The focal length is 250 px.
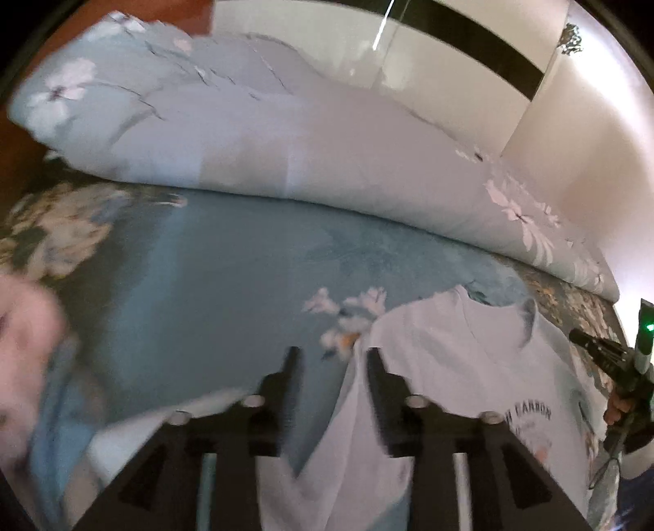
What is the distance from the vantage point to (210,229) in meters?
0.253

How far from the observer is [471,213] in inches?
14.22

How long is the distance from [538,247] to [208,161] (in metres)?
0.632

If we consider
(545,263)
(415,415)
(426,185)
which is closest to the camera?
(415,415)

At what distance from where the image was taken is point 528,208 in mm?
504

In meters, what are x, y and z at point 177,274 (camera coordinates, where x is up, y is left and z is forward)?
(0.011, 0.148, 0.209)

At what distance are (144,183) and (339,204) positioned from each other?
29.6 cm

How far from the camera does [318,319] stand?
0.223 meters

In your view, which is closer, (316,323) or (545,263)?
(316,323)

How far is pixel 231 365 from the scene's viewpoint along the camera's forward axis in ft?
0.579

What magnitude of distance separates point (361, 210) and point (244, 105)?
0.299 meters

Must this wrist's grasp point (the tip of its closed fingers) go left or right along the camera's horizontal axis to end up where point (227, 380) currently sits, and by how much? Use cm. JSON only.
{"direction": "left", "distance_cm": 7.7}

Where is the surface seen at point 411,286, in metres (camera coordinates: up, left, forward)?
(0.000, -0.092, 0.277)

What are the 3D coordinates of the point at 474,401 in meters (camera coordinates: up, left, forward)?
(-0.108, -0.134, 0.190)

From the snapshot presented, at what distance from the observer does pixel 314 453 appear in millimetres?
147

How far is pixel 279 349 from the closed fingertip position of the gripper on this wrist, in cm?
7.9

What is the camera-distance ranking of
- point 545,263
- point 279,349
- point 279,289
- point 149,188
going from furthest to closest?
point 545,263
point 149,188
point 279,289
point 279,349

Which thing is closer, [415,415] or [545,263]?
[415,415]

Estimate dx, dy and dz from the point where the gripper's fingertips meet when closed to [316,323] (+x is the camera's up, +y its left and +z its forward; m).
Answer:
(0.002, 0.012, 0.090)

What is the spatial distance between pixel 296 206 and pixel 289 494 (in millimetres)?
306

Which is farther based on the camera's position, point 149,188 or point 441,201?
point 441,201

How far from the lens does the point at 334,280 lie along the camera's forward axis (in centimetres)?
25.6

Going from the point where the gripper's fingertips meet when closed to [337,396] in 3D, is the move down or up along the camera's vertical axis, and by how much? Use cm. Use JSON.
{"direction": "down", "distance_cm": 5.2}

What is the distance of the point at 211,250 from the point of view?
0.776 ft

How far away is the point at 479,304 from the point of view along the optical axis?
0.281 metres

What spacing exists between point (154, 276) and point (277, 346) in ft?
0.461

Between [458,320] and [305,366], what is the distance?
0.175 meters
